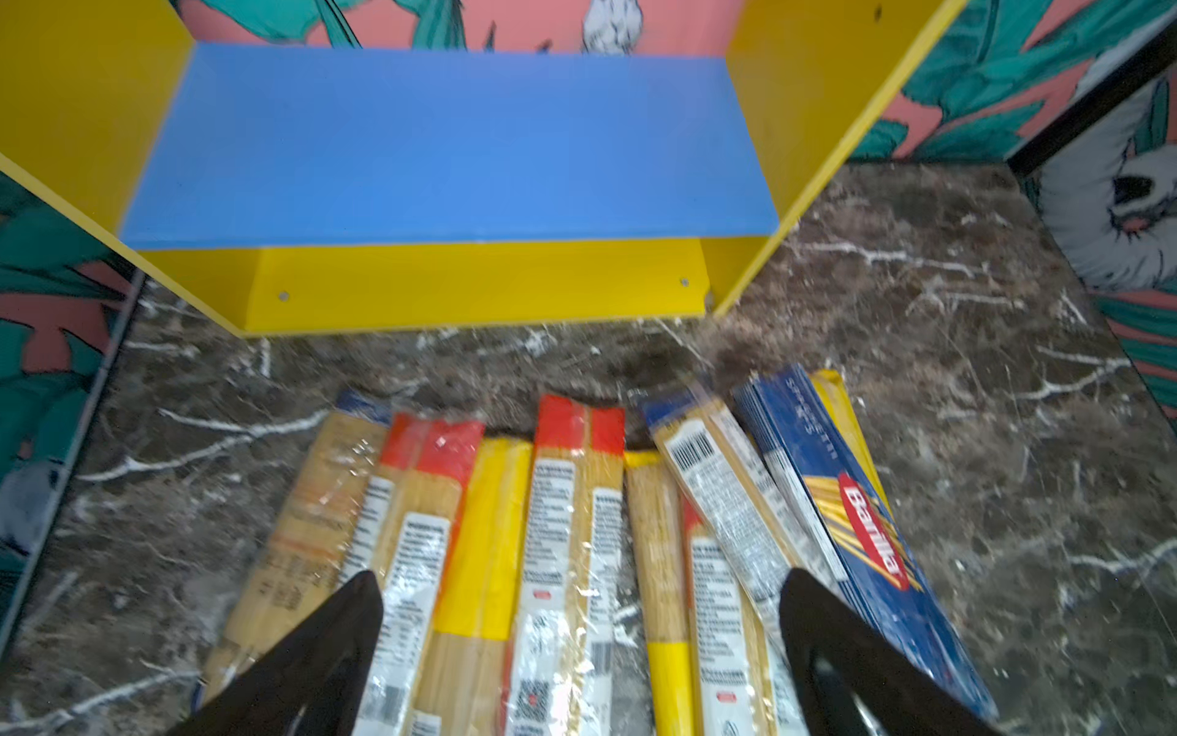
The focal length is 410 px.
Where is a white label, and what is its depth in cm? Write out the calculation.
Location: (725, 691)
Edges: (696, 638), (744, 634)
Apparent size = sqrt((744 - 696)**2 + (638 - 634)**2) = 48 px
Real size ~ 3.5 cm
Depth = focal length * real size / apparent size = 410 * 3.5 / 48 = 29.9 cm
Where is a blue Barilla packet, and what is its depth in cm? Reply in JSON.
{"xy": [815, 468], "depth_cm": 33.9}
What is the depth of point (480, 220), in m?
0.315
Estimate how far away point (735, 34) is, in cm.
39.2
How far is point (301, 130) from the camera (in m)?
0.332
